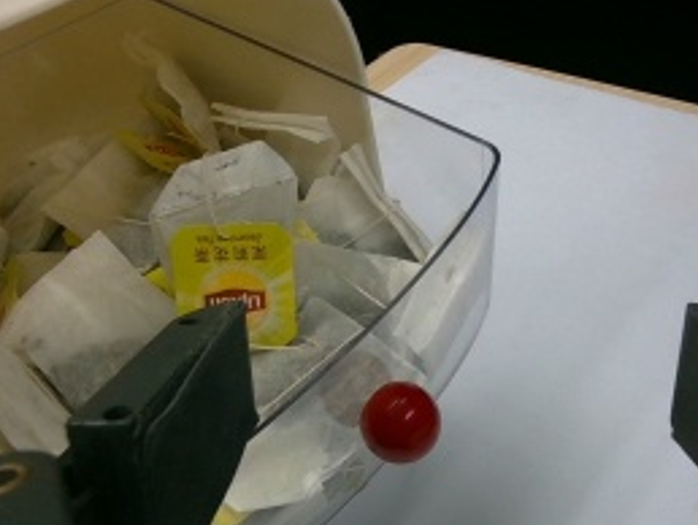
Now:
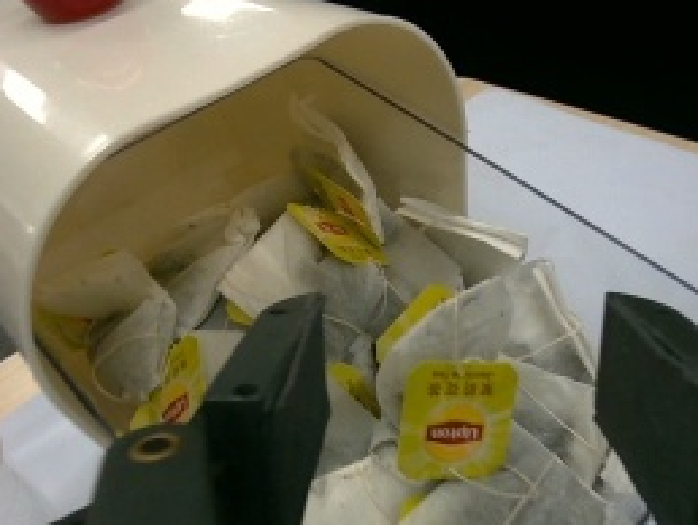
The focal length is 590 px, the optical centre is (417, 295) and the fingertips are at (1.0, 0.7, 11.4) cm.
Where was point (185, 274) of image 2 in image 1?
[22, 206]
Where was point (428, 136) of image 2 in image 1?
[299, 72]
